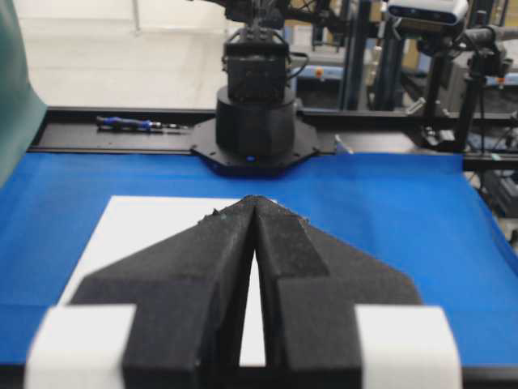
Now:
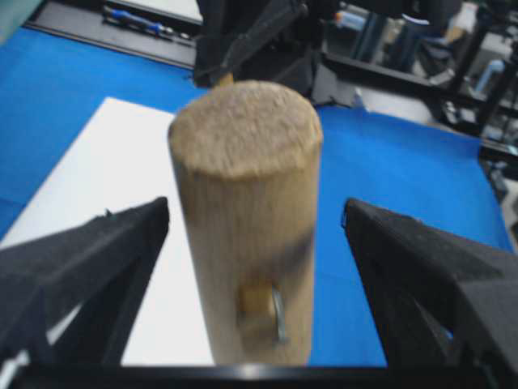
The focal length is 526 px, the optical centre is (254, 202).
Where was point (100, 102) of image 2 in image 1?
[107, 203]
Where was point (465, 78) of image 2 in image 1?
[437, 101]
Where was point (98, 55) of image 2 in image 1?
[98, 161]
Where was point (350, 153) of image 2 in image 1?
[342, 195]
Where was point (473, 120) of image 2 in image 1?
[452, 138]
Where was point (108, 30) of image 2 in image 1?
[104, 136]
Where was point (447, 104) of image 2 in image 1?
[427, 129]
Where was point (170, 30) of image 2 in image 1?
[159, 123]
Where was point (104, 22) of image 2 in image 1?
[98, 130]
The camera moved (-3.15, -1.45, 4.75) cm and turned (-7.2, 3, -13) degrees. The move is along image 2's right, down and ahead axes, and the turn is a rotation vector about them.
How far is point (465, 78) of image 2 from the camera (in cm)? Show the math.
Match in image 1: (437, 101)
Lens distortion: small
Without the rotation = (437, 101) rotated by (7.2, -3, 13) degrees = (437, 75)
Shift in x = 437 - 465 = -28 px
Pixels from centre = 437 - 254 = 183 px
Depth = (focal length * move right - pixels from centre * move ahead) / shift = (526 * (-3.15) - 183 * 4.75) / (-28) = (-1656.9 - 869.25) / (-28) = -2526.15 / (-28) = 90.2 cm
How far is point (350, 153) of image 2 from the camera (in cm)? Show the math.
Match in image 1: (342, 195)
Lens distortion: small
Without the rotation = (342, 195) rotated by (7.2, -3, 13) degrees = (321, 146)
Shift in x = 321 - 350 = -29 px
Pixels from centre = 321 - 254 = 67 px
Depth = (focal length * move right - pixels from centre * move ahead) / shift = (526 * (-3.15) - 67 * 4.75) / (-29) = (-1656.9 - 318.25) / (-29) = -1975.15 / (-29) = 68.1 cm
